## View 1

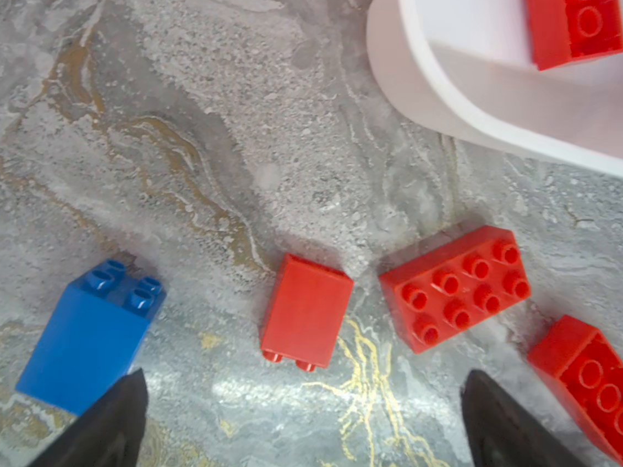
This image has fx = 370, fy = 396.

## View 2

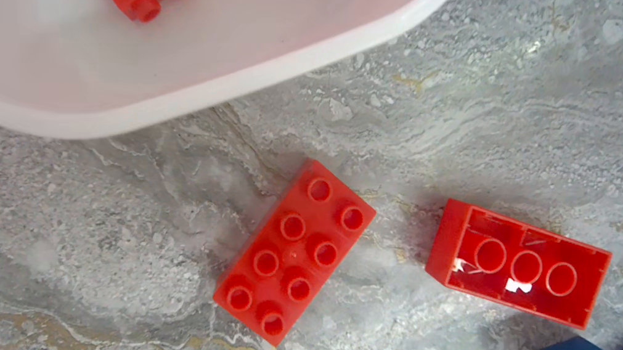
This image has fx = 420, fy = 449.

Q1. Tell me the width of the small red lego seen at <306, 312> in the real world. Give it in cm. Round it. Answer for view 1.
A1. 3 centimetres

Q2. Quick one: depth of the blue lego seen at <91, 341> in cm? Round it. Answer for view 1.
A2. It's 13 centimetres away.

